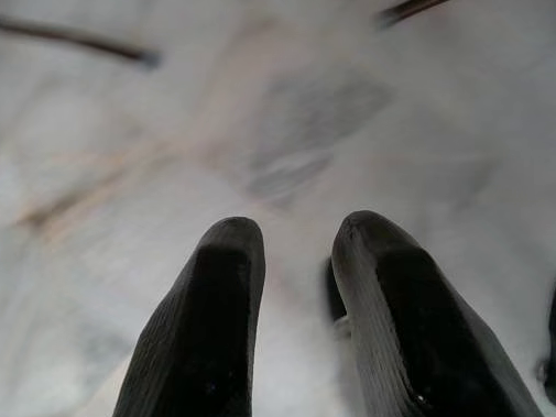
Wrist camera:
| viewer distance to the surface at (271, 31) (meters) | 0.74 |
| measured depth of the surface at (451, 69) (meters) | 0.74 |
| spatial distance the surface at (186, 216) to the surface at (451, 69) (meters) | 0.49 |
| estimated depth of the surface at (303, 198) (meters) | 0.65 |
